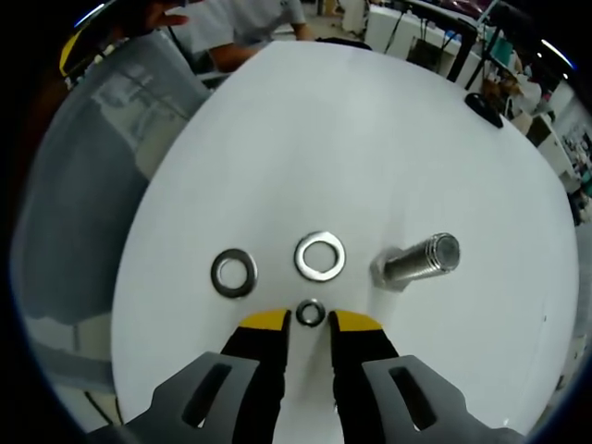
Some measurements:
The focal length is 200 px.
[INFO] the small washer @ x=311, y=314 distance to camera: 0.120 m
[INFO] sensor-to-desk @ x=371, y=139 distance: 0.168 m
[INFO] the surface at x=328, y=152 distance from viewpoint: 0.163 m
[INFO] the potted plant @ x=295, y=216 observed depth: Not visible
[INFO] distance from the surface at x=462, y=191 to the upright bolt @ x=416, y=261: 0.138 m
